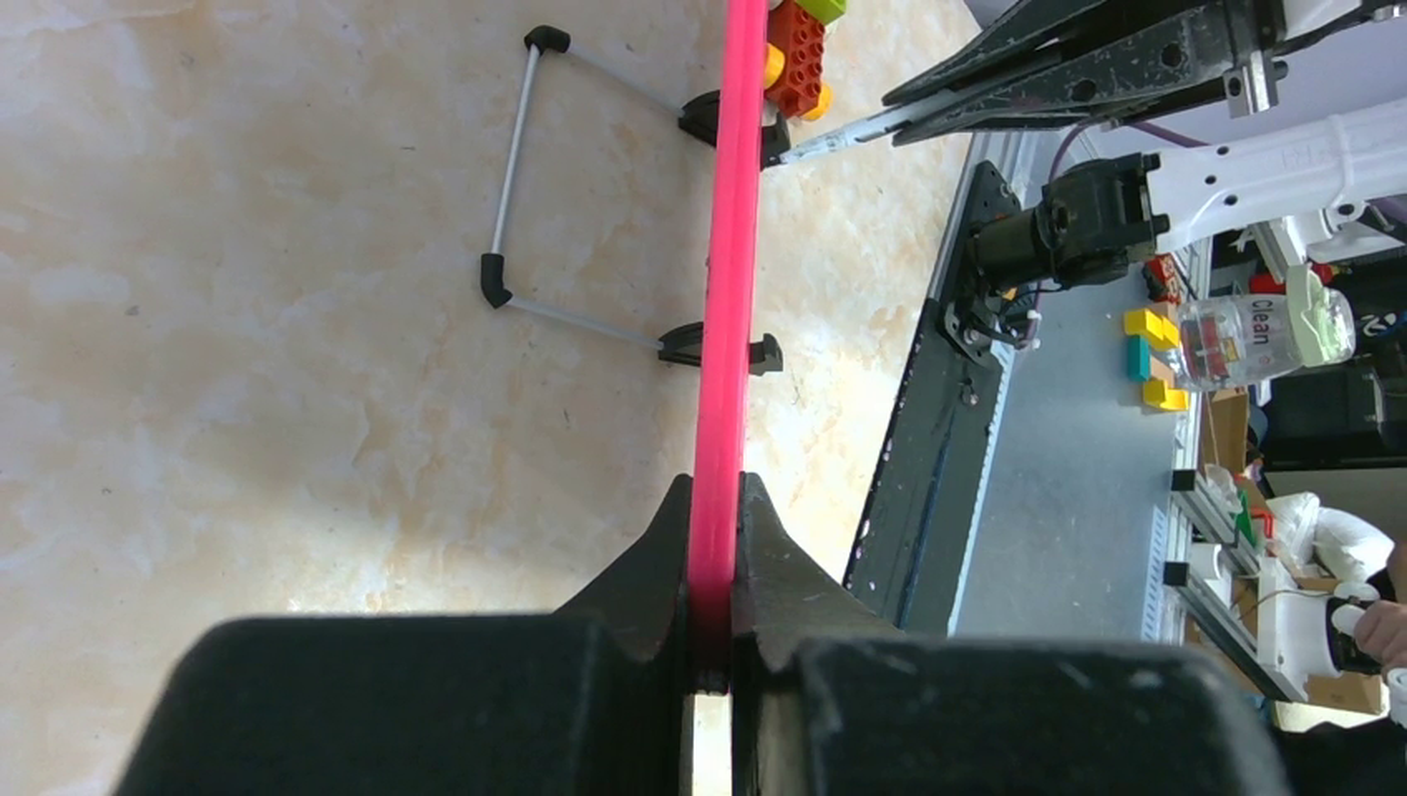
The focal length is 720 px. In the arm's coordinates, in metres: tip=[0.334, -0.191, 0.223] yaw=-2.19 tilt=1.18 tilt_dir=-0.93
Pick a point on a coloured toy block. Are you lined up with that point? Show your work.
Coloured toy block: pixel (803, 53)
Going straight down, the gripper lands at: (427, 518)
Error right in the image ≈ 0.209 m
Error up in the image ≈ 0.313 m
Image right, in the arm's axes = (cos(yaw), sin(yaw)) = (cos(-2.19), sin(-2.19)) = (-0.580, -0.814)
Image up, in the arm's axes = (-sin(yaw), cos(yaw)) = (0.814, -0.580)
Move = error right × image right + error up × image up = 0.209 × (-0.580, -0.814) + 0.313 × (0.814, -0.580) = (0.134, -0.352) m
New position = tip + move = (0.334, -0.191) + (0.134, -0.352) = (0.468, -0.543) m
Distance to move = √(0.134² + (-0.352)²) = 0.377 m
Lined up (within 0.02 m)? 0.377 ≥ 0.02, so no
